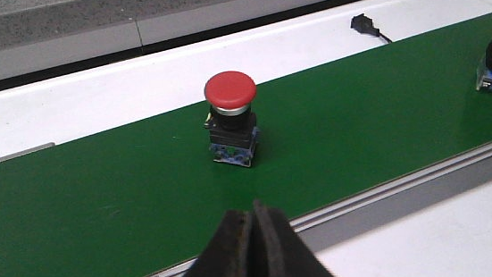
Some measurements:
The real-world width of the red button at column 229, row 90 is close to 3.6 cm.
